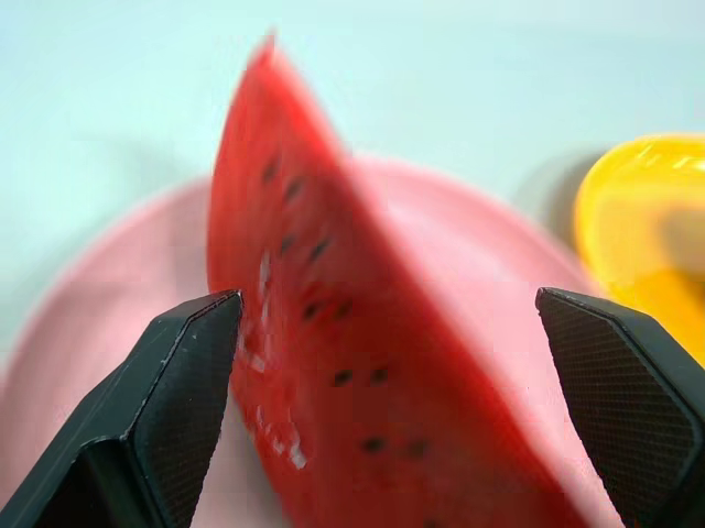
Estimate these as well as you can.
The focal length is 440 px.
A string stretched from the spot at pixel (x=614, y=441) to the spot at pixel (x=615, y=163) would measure 20.2 cm.
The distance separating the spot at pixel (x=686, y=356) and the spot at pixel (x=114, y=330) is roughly 14.5 cm.
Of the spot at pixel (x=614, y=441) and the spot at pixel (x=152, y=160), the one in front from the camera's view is the spot at pixel (x=614, y=441).
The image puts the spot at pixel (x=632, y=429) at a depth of 6.9 cm.
